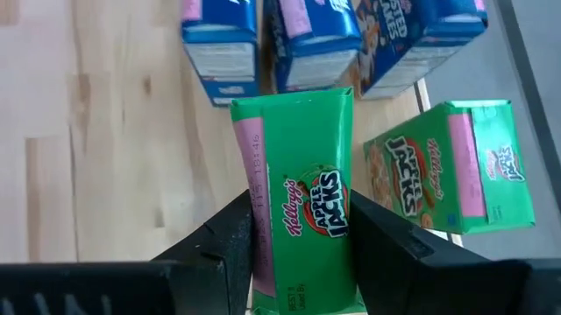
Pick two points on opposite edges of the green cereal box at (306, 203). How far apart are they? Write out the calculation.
Real span ≈ 2.9 cm
Edges: (253, 209), (349, 199)
Span in pixels = √((349 - 253)² + (209 - 199)²) = 97 px
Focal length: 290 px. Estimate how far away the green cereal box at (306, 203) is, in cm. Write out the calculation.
Distance = focal length × real span / span in pixels = 290 × 2.9 / 97 = 8.7 cm
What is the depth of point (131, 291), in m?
0.034
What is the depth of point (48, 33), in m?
0.310
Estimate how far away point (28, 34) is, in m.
0.308
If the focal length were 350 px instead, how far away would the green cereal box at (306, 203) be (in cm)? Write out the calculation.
Distance = focal length × real span / span in pixels = 350 × 2.9 / 97 = 10.5 cm
